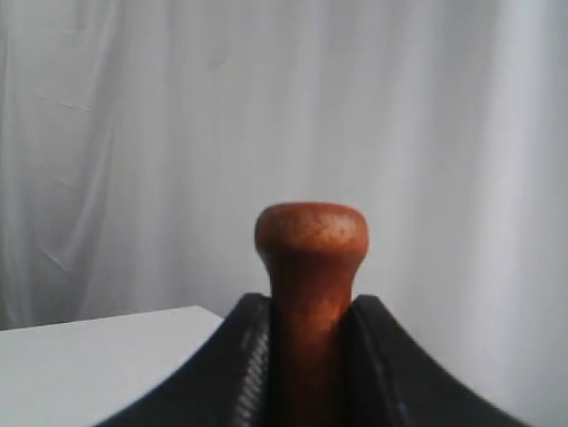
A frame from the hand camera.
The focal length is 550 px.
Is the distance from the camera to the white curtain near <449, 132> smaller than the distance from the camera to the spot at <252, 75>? Yes.
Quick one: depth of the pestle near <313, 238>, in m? 0.109 meters.
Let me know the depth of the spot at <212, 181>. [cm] 112.8 centimeters.
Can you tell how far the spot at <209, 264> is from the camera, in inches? 45.5 inches.
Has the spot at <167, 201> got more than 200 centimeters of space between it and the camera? No.
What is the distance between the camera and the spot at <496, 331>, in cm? 72.0 centimeters.
